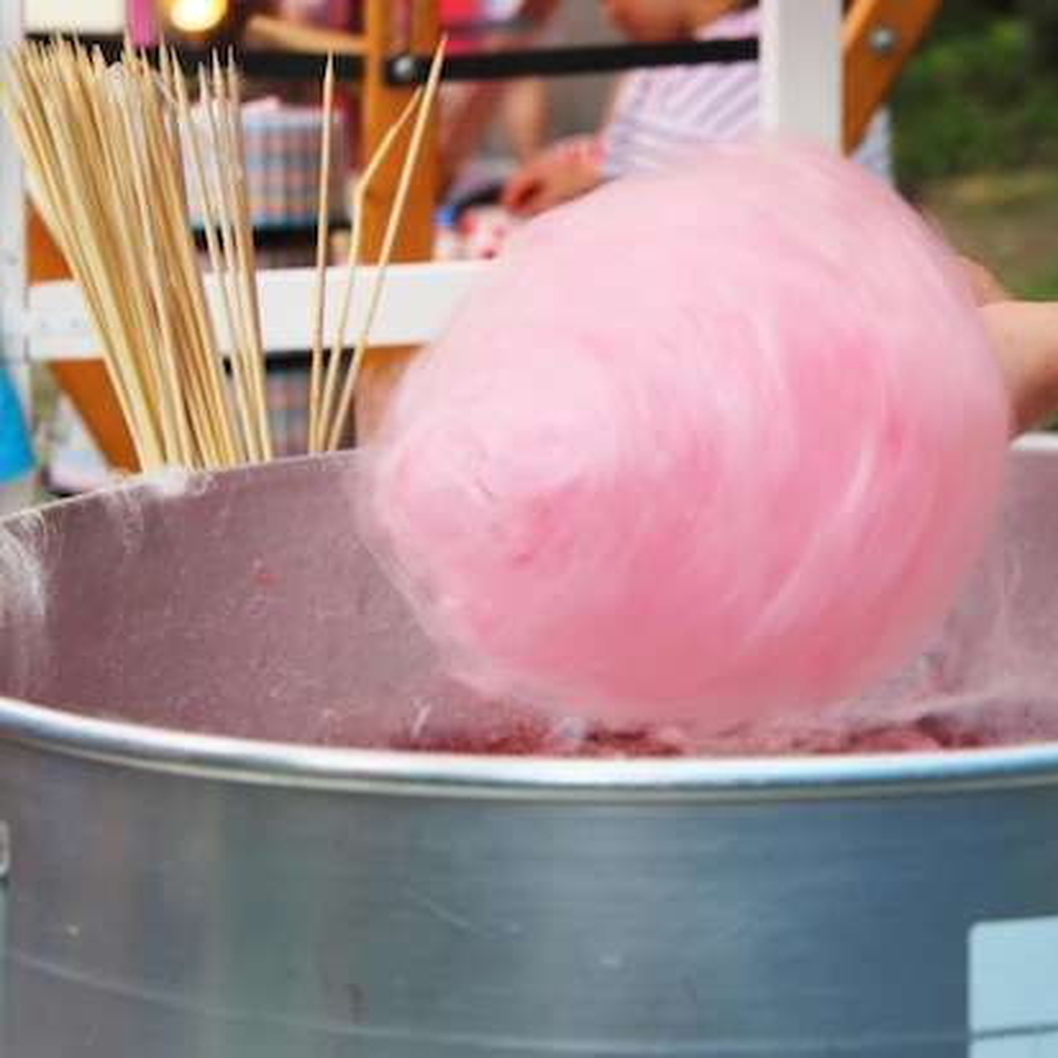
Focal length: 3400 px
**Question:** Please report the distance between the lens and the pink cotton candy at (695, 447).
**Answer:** That's 123.2cm.

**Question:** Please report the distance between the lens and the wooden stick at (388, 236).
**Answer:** That's 174.8cm.

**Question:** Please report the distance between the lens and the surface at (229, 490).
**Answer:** That's 153.3cm.

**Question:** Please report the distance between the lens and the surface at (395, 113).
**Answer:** That's 237.2cm.

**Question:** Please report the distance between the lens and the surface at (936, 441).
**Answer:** That's 126.6cm.

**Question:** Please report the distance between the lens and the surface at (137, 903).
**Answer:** That's 120.0cm.

